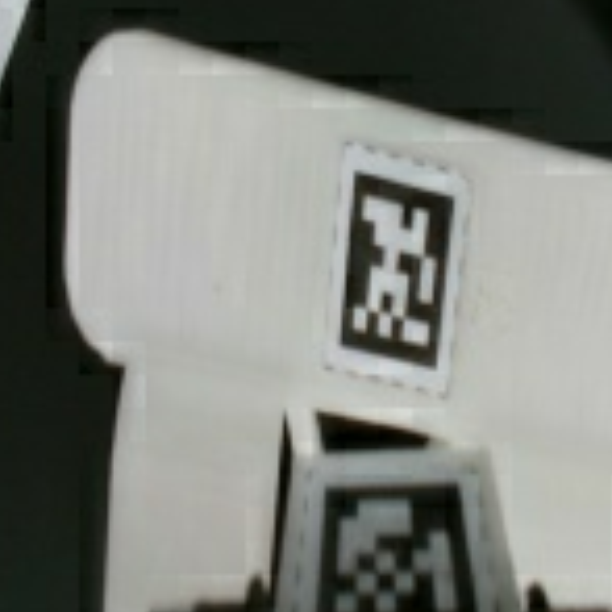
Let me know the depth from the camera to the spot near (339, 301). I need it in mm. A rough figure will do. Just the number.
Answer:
133
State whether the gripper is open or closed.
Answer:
The gripper's fingers can't be seen clearly enough in this photo to tell whether it is open or closed.
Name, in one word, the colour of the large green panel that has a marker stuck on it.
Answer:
White
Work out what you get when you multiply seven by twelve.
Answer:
Seven multiplied by twelve is eighty-four.
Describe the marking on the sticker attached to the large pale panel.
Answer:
It has a blocky pattern of white squares on a black rectangle, with a white border around it.
